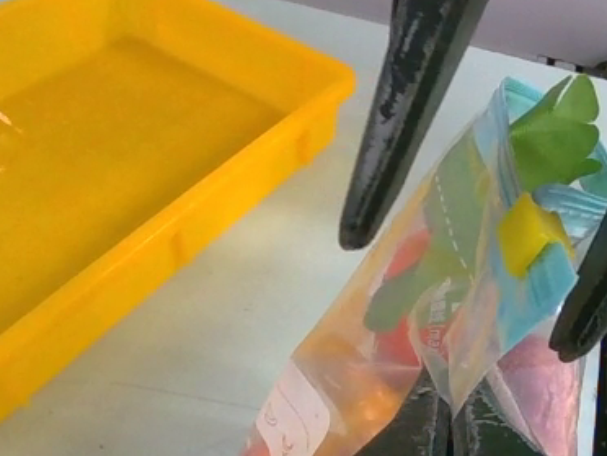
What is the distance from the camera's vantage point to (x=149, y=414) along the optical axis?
41.7cm

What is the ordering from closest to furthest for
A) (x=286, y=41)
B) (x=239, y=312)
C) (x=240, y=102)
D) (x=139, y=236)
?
(x=139, y=236)
(x=239, y=312)
(x=286, y=41)
(x=240, y=102)

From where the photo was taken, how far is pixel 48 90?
0.614 metres

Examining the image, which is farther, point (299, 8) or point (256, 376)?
point (299, 8)

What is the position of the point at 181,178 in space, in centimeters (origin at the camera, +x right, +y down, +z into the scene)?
(-8.4, -3.4, 54.5)

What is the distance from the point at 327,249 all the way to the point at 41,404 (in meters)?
0.197

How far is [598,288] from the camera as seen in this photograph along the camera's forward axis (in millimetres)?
110

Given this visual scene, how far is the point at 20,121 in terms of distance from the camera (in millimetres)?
587

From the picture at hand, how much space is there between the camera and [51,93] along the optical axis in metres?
0.610

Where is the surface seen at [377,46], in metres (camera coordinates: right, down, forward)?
(0.072, -0.169, 0.674)

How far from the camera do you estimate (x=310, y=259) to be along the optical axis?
0.494 meters

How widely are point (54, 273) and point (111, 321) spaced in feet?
0.192

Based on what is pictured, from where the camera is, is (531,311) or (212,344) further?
(212,344)

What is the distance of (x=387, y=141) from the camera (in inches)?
4.45

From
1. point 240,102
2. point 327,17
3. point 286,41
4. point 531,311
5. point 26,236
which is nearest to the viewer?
point 531,311

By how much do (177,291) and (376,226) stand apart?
0.370 m

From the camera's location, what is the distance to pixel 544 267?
4.17 inches

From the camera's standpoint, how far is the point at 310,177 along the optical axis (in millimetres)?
549

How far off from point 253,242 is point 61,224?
0.126 m

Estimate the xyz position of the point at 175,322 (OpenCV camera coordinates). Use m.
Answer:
(-0.076, 0.060, 0.460)

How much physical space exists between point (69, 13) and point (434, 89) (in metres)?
0.568

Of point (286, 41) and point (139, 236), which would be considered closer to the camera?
point (139, 236)

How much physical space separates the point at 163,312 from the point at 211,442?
9.7 cm
